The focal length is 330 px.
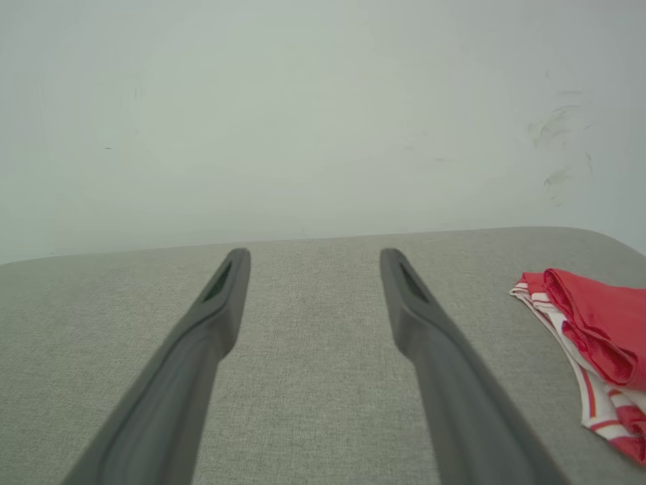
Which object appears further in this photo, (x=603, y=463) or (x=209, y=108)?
(x=209, y=108)

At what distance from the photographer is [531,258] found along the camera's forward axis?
393 millimetres

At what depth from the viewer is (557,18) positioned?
0.49m

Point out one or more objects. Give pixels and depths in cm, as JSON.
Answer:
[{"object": "garment", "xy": [642, 350], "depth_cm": 20.4}]

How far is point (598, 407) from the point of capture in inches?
8.55

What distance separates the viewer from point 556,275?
0.965 ft

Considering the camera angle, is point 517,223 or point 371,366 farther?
point 517,223

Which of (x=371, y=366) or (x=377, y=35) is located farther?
(x=377, y=35)

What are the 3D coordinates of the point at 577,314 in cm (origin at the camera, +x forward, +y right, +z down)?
(25.7, 19.7, 5.6)

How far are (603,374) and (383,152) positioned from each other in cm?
47.0

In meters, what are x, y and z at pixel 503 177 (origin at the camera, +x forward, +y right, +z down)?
(0.598, 0.324, -0.118)

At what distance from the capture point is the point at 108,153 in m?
0.66

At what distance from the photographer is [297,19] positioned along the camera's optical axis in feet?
1.73

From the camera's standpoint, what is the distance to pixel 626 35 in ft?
1.59

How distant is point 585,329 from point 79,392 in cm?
40.6

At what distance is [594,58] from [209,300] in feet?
2.27

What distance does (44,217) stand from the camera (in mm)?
741

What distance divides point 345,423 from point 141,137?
64.9 cm
